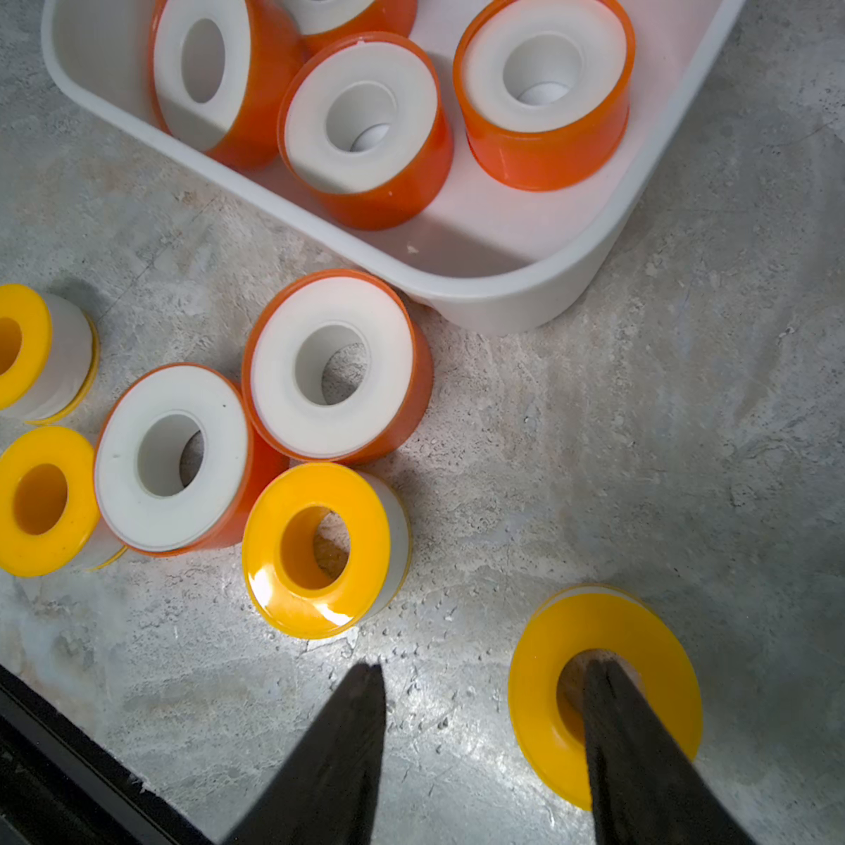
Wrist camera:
Question: Which side of the image centre is crowded by the yellow sealing tape roll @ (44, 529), left or right?
Answer: left

Question: Which side edge of the image is the yellow sealing tape roll close to, right or left?
Answer: left

